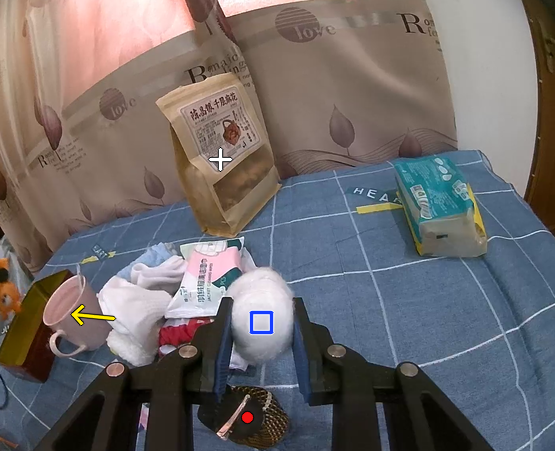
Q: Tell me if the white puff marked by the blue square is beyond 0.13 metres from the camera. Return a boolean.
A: False
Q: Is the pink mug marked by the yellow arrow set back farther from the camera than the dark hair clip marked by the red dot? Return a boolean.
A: True
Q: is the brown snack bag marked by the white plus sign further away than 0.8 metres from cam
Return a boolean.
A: False
